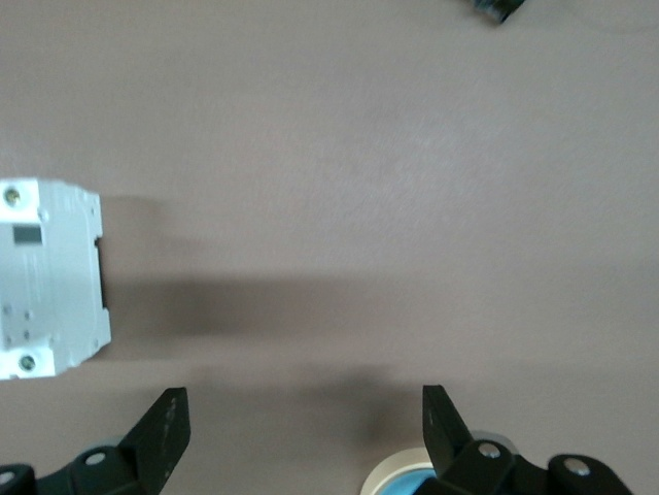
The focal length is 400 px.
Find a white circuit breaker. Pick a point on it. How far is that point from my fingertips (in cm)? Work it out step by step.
Where the fingertips would meet: pixel (305, 394), depth ≈ 16.4 cm
White circuit breaker: pixel (54, 311), depth ≈ 15.4 cm
Ahead = object depth - fingertip depth = 15.4 - 16.4 = -1.0 cm
Right of the fingertips ≈ -9.8 cm
Down from the fingertips ≈ -3.5 cm
Distance = sqrt(ahead^2 + right^2 + down^2) = sqrt((-1.0)^2 + (-9.8)^2 + (-3.5)^2) = 10.5 cm
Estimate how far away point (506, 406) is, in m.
0.198
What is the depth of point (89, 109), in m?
0.188
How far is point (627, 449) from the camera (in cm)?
20.0
